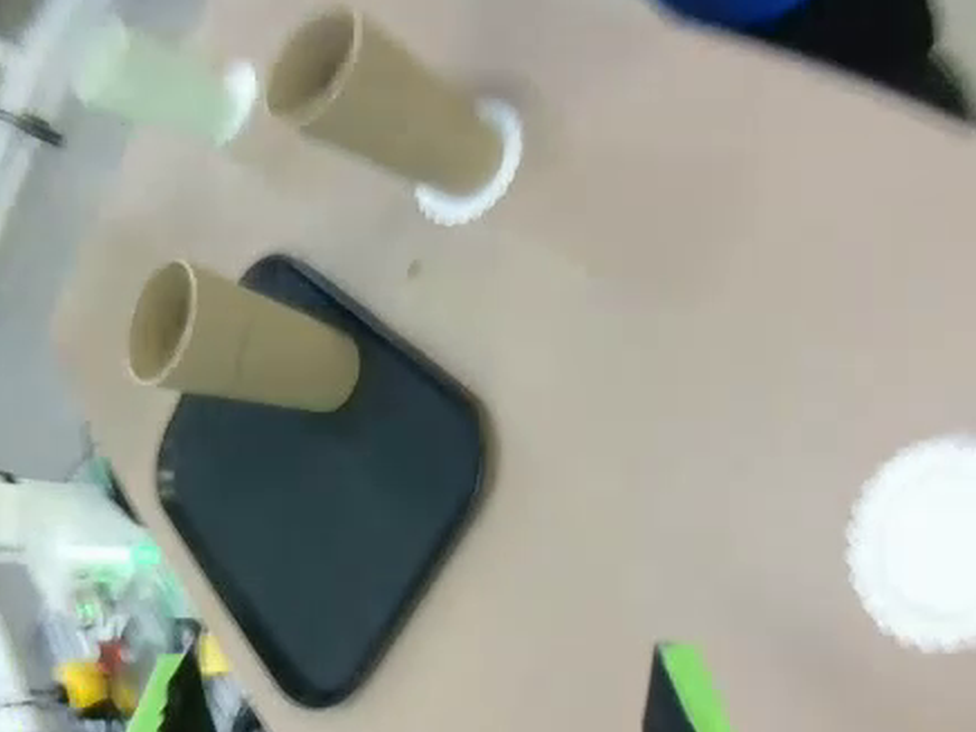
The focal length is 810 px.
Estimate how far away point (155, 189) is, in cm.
88.1
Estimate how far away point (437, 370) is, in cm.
53.7
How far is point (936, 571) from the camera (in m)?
0.327
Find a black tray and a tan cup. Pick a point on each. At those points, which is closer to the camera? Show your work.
Black tray: at (321, 520), depth ≈ 59.7 cm
Tan cup: at (207, 336), depth ≈ 48.7 cm
Compare the depths: 48.7 < 59.7
Answer: tan cup
